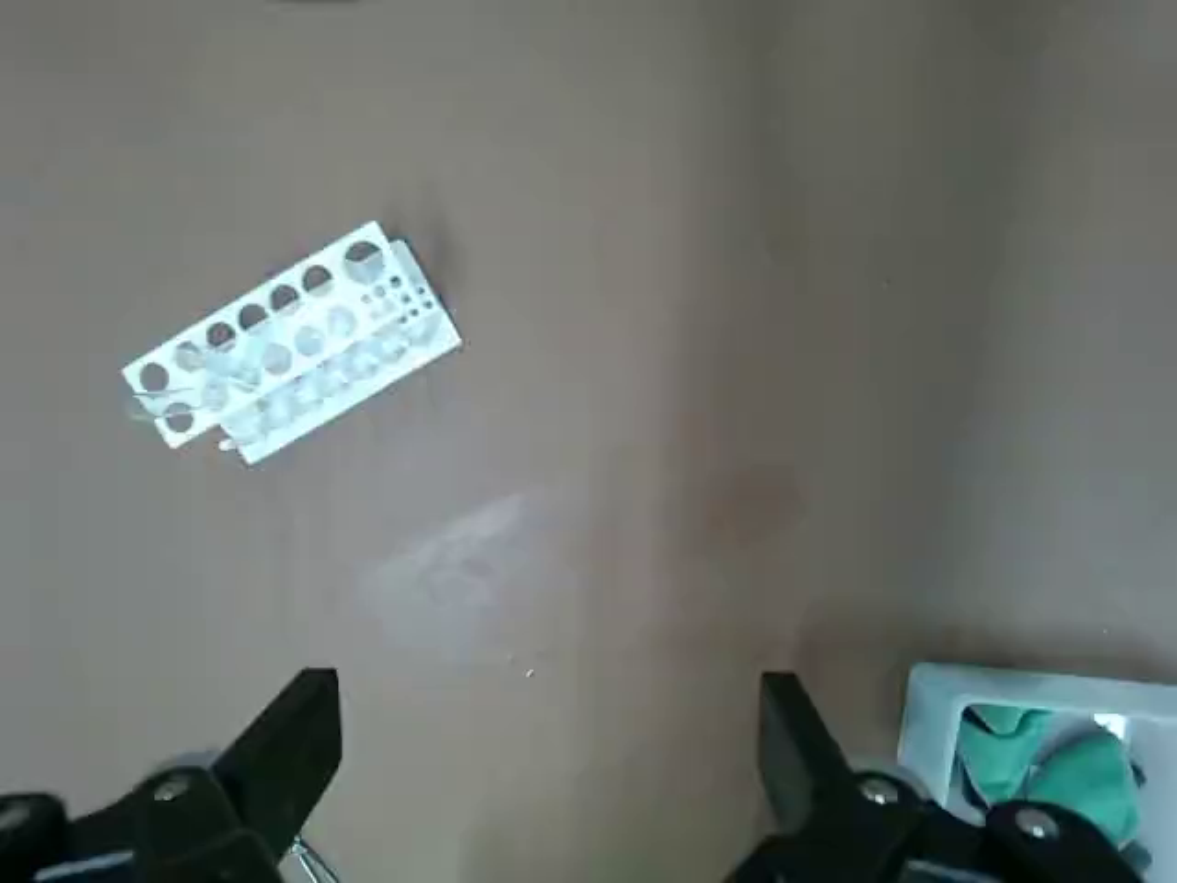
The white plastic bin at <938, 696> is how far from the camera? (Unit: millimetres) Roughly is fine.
614 mm
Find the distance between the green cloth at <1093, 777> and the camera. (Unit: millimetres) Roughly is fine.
657 mm
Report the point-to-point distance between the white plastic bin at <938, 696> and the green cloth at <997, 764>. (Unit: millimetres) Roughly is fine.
100 mm
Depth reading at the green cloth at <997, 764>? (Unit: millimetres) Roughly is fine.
639 mm
